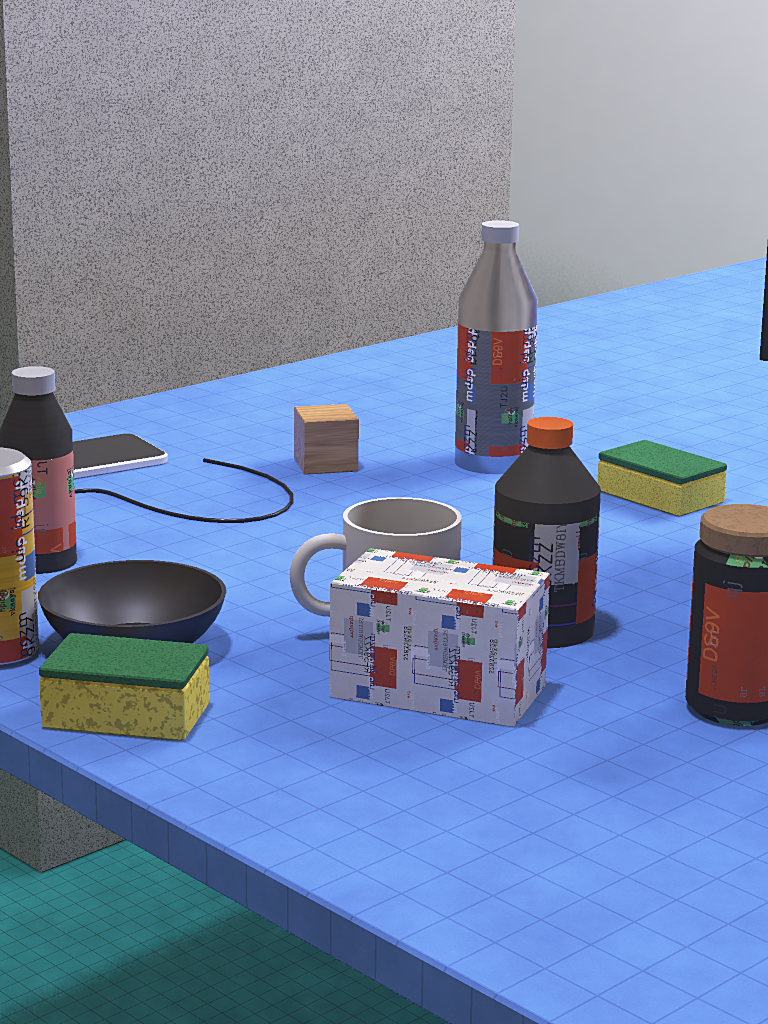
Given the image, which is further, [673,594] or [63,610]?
[673,594]

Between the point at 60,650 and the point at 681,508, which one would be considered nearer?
the point at 60,650

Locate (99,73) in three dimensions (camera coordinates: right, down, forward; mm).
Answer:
(-308, -474, 2330)

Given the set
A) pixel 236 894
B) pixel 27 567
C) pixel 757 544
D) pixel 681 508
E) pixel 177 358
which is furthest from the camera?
pixel 177 358

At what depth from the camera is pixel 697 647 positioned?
130.3 centimetres

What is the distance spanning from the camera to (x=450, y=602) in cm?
129.0

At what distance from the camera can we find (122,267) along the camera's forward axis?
2.42 meters

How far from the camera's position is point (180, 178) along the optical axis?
2.44 metres

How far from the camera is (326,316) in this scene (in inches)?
104.40

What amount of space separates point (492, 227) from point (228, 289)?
84.7cm

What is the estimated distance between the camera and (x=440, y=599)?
1291 millimetres

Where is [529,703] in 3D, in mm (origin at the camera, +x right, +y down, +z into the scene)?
(90, 118, 1328)

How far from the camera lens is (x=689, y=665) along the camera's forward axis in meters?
1.32

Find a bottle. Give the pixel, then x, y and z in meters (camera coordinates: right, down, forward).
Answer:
(50,464), at (-0.235, -0.033, 1.518)

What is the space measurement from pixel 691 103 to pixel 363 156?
1365mm

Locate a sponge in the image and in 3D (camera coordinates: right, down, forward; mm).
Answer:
(124, 686), at (-153, 103, 1271)

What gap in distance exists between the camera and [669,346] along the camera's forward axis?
2.19m

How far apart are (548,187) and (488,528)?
8.199ft

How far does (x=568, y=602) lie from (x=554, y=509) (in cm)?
6.6
